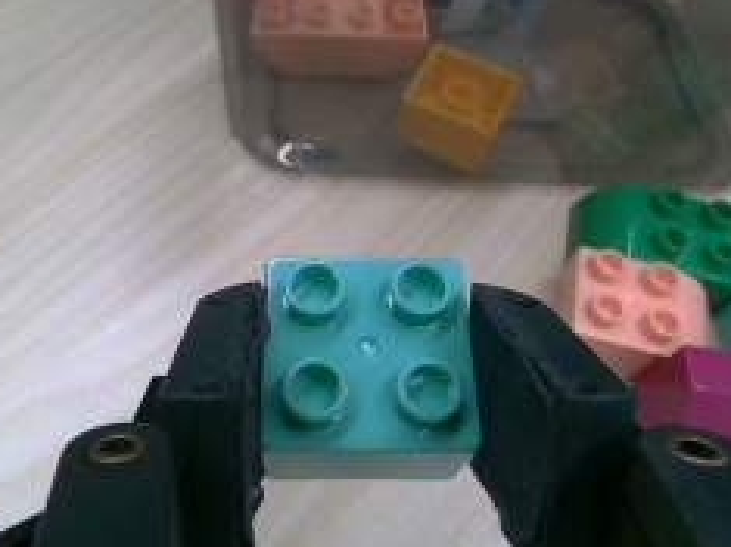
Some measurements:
range delta the orange brick seen at column 340, row 26 minus the teal four-stud brick seen at column 368, row 365: 82 millimetres.
nearer to lens (the surface at column 315, row 514 / the surface at column 629, row 243): The surface at column 315, row 514.
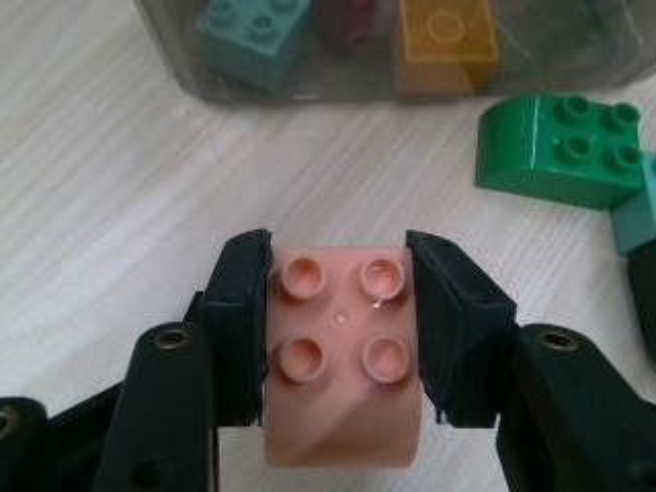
nearer to lens (the salmon-pink plastic brick seen at column 341, row 355 / the orange brick seen at column 445, row 39): The salmon-pink plastic brick.
